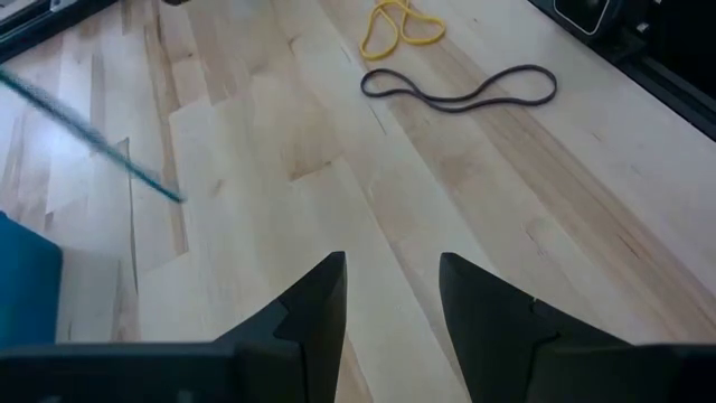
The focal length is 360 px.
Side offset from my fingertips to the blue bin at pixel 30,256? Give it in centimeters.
25.6cm left.
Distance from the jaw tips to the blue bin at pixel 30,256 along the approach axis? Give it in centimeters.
Approx. 13.9cm.
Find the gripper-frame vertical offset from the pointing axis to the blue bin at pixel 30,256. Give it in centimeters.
7.2cm down.
